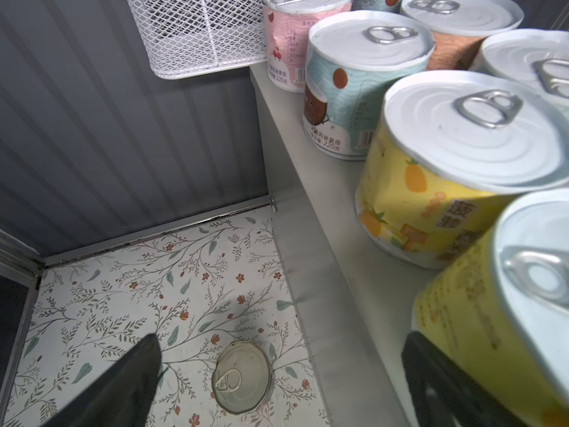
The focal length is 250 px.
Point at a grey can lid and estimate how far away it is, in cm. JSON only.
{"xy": [242, 373], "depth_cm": 32.1}
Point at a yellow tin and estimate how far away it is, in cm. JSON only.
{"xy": [451, 164], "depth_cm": 9.4}
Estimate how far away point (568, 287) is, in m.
0.07
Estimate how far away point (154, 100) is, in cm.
39.9
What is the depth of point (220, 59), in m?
0.26
